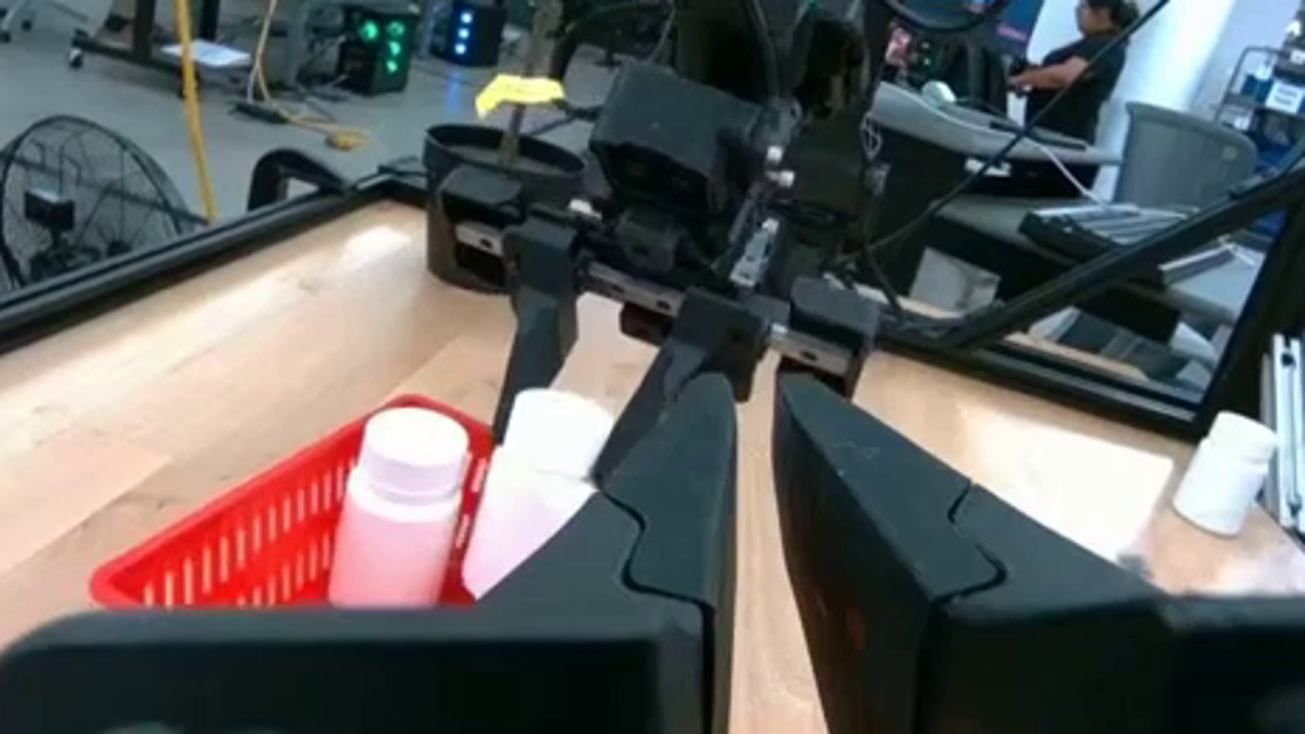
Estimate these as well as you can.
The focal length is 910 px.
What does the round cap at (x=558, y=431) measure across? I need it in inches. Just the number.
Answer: 1.3
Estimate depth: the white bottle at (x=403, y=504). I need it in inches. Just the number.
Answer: 12.1
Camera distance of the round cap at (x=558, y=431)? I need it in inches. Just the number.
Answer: 12.4
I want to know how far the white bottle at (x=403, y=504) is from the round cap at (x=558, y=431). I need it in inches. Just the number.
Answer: 2.2
